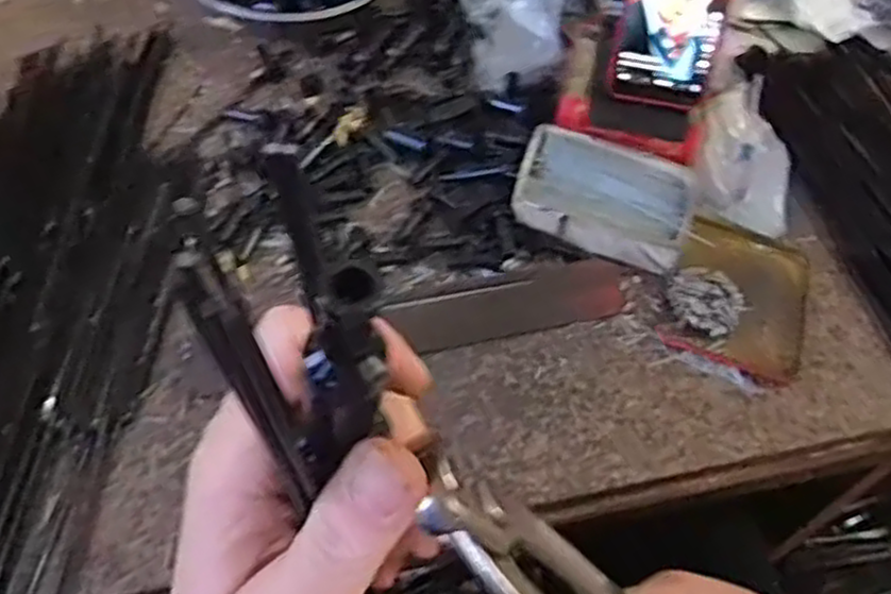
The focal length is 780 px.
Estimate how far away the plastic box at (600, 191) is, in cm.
60.5
